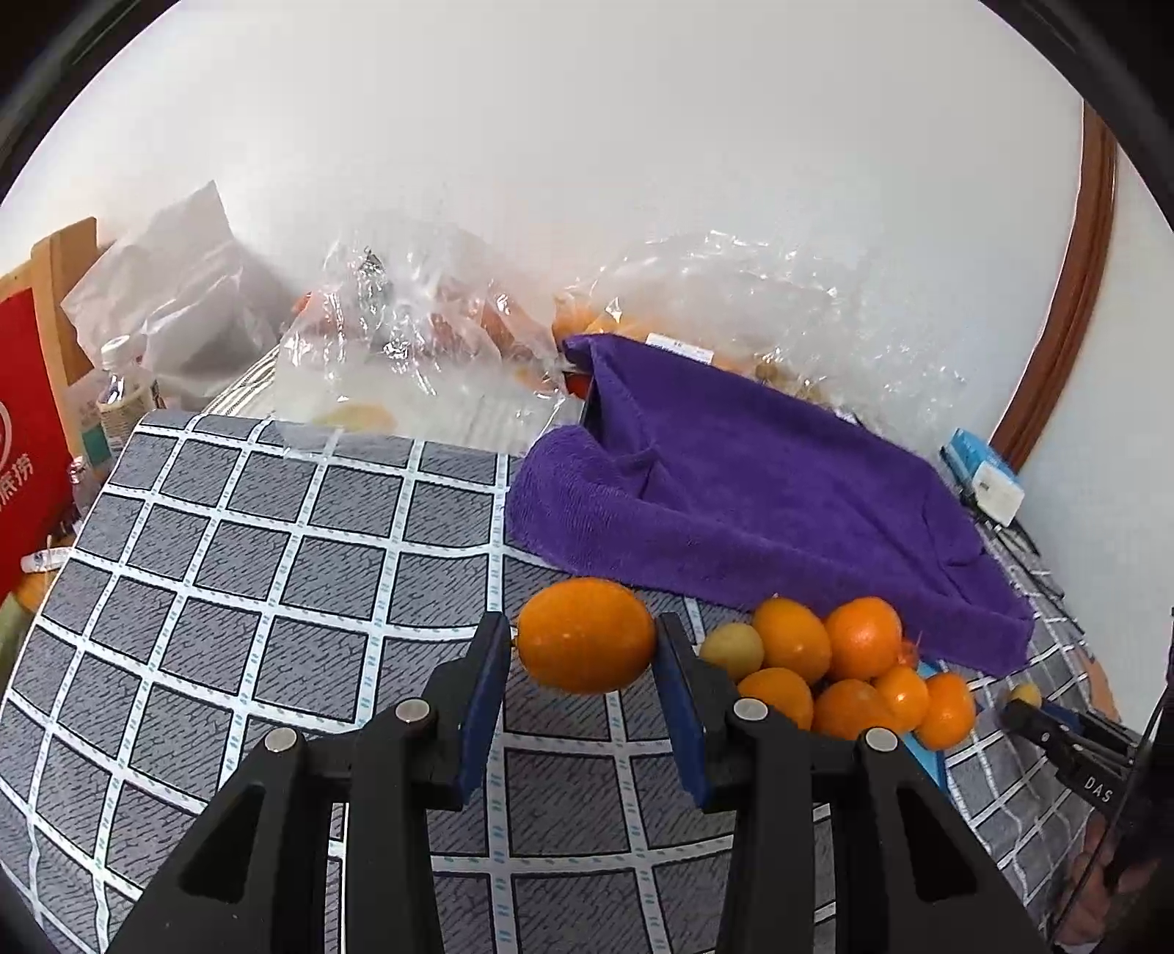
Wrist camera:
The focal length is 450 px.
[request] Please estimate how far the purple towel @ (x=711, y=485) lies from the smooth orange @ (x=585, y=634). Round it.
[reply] 17 cm
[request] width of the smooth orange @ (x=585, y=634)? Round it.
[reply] 3 cm
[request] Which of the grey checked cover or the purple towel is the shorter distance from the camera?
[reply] the grey checked cover
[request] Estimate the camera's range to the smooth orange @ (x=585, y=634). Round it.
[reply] 10 cm
